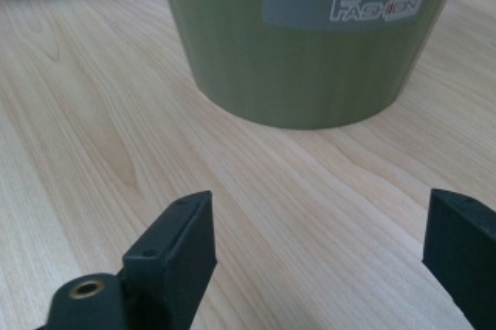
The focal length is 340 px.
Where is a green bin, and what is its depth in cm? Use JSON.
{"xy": [303, 64], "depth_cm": 16.9}
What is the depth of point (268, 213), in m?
0.17
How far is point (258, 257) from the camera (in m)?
0.16
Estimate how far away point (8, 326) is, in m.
0.14
